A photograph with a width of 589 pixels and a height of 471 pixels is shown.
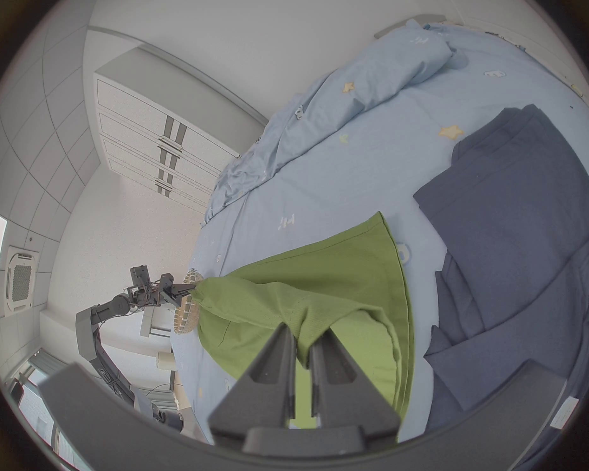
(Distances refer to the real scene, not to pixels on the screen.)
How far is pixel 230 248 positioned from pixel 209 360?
0.36 meters

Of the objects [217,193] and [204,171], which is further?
[204,171]

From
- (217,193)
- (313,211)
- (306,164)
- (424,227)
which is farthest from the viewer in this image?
(217,193)

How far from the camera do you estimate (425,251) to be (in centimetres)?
14.2

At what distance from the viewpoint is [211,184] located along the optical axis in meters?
1.61

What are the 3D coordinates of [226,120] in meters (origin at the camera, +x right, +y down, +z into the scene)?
(-0.563, -0.950, 1.139)

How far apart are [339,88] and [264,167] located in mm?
337

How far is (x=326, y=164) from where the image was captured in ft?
1.10

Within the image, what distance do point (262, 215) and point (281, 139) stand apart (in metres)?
0.25

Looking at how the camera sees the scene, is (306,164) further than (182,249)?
No

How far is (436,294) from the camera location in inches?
4.72

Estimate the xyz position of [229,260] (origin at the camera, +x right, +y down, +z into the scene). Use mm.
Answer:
(-215, 80, 516)

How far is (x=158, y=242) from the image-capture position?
2.36 m

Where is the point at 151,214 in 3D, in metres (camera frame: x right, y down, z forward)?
(-2.267, -0.344, 2.100)

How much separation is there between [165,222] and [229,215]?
2.36m

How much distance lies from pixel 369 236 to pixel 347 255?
3.6 cm

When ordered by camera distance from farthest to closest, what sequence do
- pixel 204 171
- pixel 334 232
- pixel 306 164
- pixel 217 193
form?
pixel 204 171 > pixel 217 193 > pixel 306 164 > pixel 334 232

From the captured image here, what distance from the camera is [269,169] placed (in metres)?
0.53

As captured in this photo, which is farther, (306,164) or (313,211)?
(306,164)

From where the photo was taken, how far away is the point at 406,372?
0.10 m

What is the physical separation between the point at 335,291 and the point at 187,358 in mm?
758

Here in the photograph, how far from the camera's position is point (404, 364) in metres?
0.10

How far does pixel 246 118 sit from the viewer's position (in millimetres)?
1283
